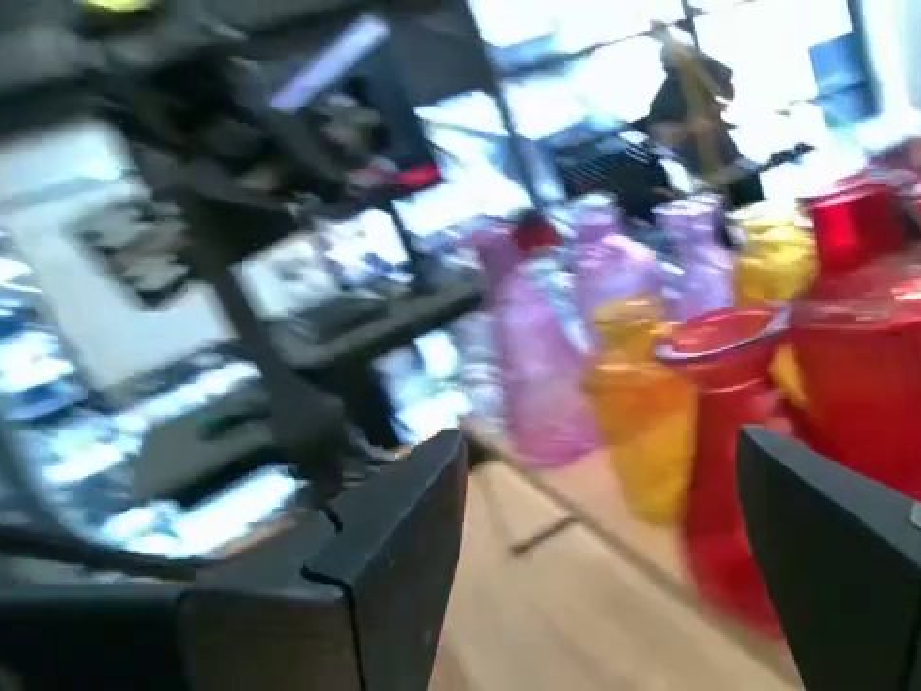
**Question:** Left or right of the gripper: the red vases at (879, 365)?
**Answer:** right

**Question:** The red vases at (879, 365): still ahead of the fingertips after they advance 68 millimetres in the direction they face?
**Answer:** Yes.

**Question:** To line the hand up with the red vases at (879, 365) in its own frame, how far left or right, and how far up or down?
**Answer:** 98 millimetres right, then 21 millimetres down.

